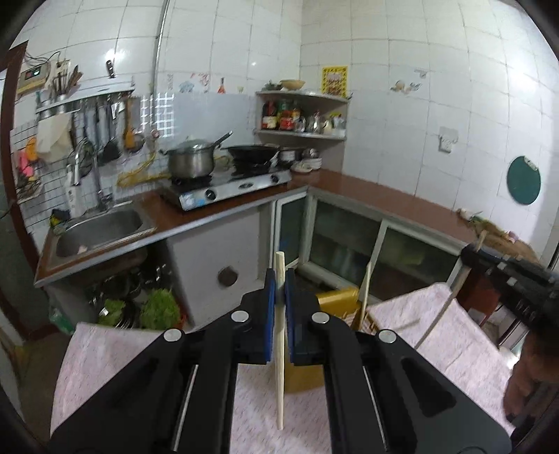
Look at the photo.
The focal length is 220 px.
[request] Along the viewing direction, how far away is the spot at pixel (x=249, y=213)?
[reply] 116.2 centimetres
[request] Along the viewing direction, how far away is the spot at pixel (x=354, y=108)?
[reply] 149.7 centimetres
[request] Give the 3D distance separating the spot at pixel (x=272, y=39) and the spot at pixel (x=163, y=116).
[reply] 114.9 centimetres
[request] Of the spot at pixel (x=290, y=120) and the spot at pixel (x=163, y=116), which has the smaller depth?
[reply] The spot at pixel (x=163, y=116)
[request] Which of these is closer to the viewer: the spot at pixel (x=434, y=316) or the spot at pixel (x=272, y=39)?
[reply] The spot at pixel (x=434, y=316)
